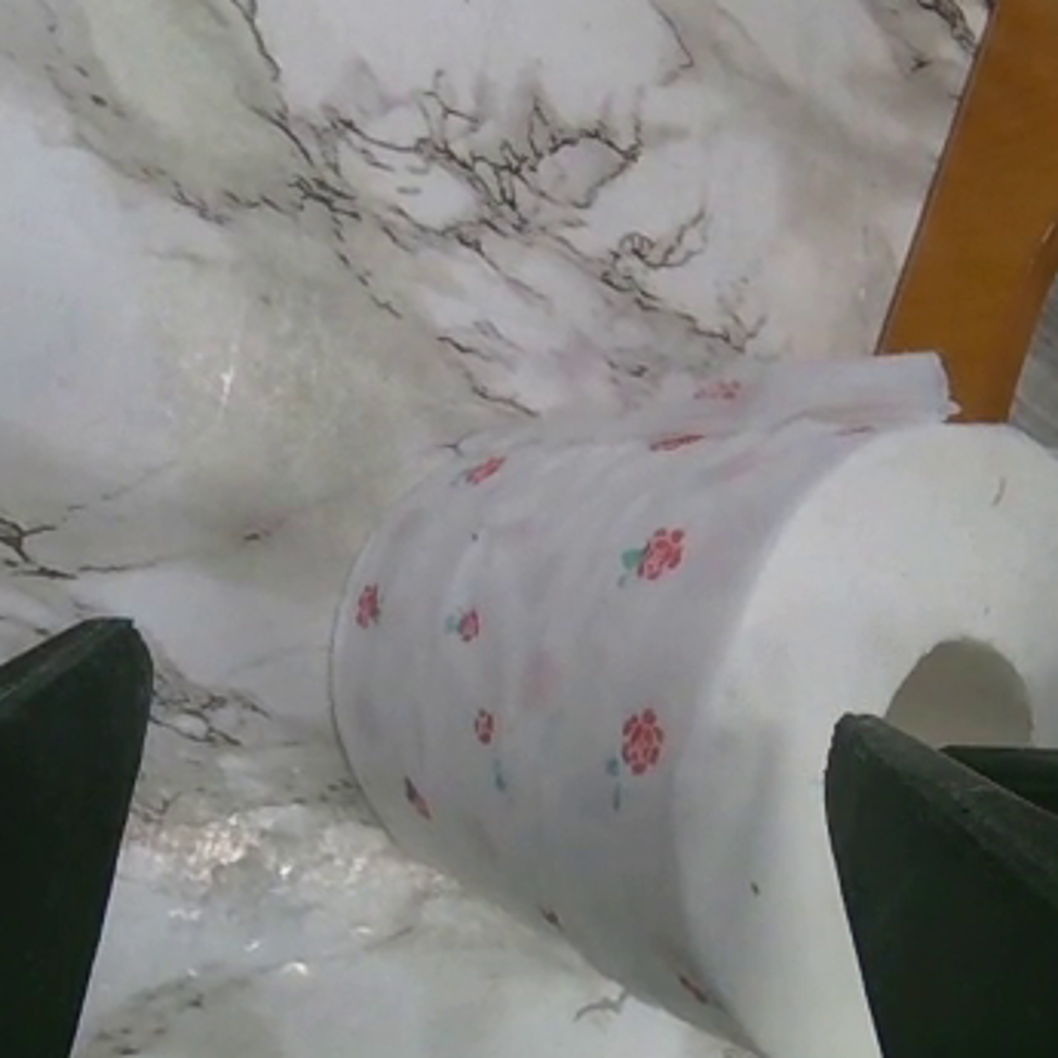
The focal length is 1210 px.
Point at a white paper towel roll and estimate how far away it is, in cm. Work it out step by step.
Location: (614, 627)
Edge pixels: (553, 927), (939, 393)
Apparent size = √((939 - 553)² + (927 - 393)²) = 659 px
True size ≈ 10.4 cm
Distance from the camera = focal length × true size / apparent size = 1210 × 10.4 / 659 = 19.1 cm
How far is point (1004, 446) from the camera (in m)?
0.19
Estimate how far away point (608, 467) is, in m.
0.21
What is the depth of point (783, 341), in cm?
31.3
